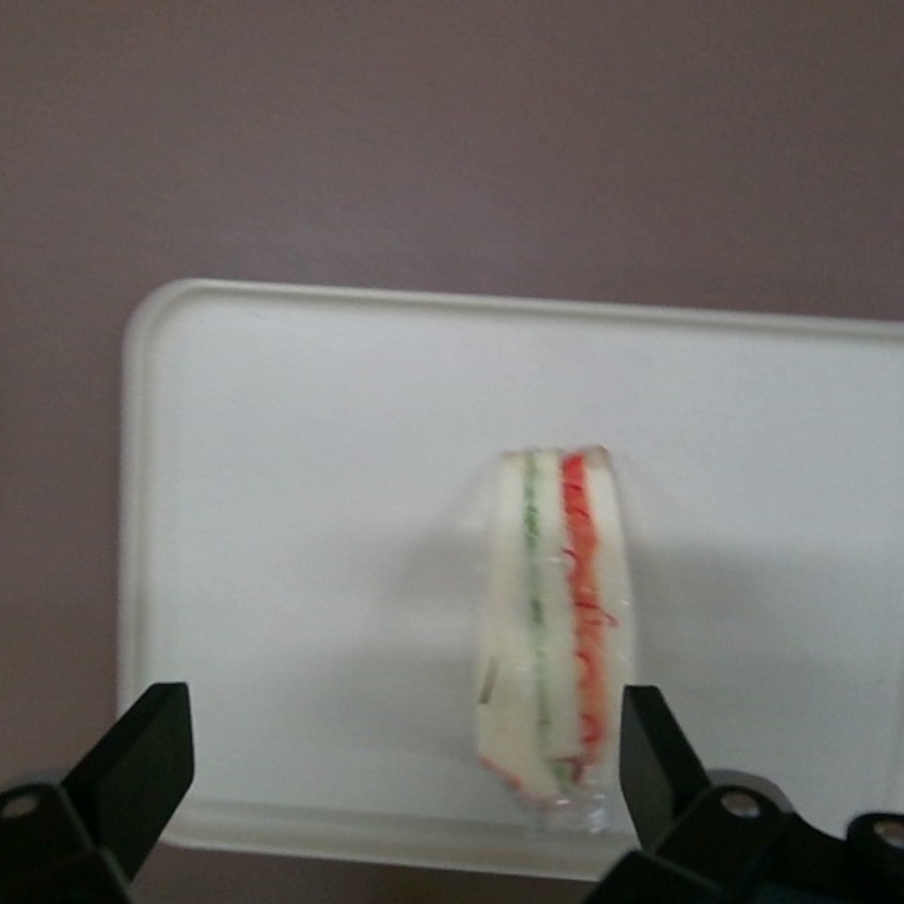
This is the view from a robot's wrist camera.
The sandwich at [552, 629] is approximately 6.2 centimetres in width.
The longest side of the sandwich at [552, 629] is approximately 14.4 centimetres.
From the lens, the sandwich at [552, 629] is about 28.1 centimetres away.
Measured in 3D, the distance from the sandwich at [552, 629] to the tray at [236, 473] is 16.2 centimetres.
